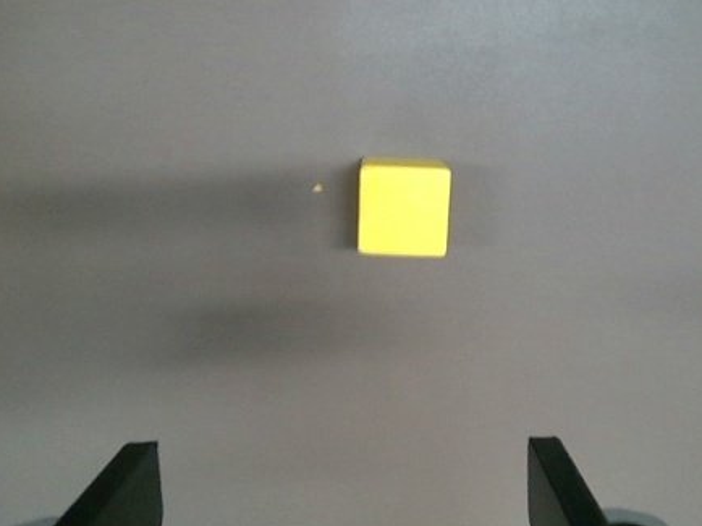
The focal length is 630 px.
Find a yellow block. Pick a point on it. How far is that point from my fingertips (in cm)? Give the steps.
Where the fingertips would meet: at (344, 450), depth ≈ 16.4 cm
Yellow block: at (405, 191), depth ≈ 33.5 cm
Ahead = object depth − fingertip depth = 33.5 − 16.4 = 17.1 cm
Right of the fingertips ≈ 2.1 cm
Down from the fingertips ≈ -7.6 cm
Straight-line distance = √(ahead² + right² + down²) = √(17.1² + 2.1² + (-7.6)²) = 18.8 cm
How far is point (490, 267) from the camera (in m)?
0.395
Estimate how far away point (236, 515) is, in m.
0.437
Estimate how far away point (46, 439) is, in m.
0.426
